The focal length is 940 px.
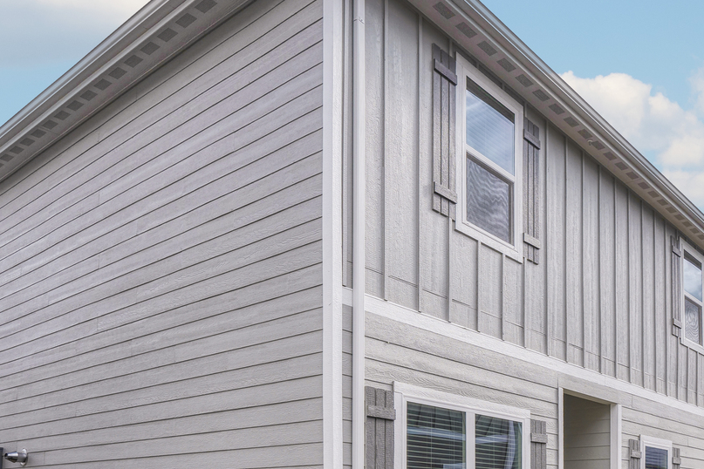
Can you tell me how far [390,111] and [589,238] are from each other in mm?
5077

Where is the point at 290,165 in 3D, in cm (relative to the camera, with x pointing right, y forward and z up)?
(-59, 936, 67)

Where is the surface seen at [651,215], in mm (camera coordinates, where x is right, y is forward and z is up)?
(5178, 15973, 334)

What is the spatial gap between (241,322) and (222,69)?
9.39ft

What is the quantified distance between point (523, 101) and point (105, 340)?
241 inches

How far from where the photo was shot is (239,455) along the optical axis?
9.43 m

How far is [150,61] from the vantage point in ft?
38.3

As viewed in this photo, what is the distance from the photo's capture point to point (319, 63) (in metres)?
9.10

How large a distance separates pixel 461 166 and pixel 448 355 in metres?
2.20

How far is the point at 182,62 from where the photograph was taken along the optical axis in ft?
37.3

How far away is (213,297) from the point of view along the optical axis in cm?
1025

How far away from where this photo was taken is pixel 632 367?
48.1 feet

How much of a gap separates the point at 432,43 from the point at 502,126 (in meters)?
1.76

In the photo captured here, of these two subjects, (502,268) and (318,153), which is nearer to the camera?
(318,153)

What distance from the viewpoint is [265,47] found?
9.98 metres

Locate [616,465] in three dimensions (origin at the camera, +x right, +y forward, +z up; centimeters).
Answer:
(395, 1366, -346)

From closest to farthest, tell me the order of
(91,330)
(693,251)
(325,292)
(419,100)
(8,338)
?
(325,292) < (419,100) < (91,330) < (8,338) < (693,251)

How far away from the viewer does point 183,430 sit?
34.1 feet

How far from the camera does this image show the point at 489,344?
10.8 meters

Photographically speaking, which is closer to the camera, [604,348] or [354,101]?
[354,101]

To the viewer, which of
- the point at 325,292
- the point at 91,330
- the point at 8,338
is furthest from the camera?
the point at 8,338

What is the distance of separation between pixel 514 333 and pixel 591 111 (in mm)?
3401

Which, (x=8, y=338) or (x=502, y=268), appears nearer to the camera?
(x=502, y=268)
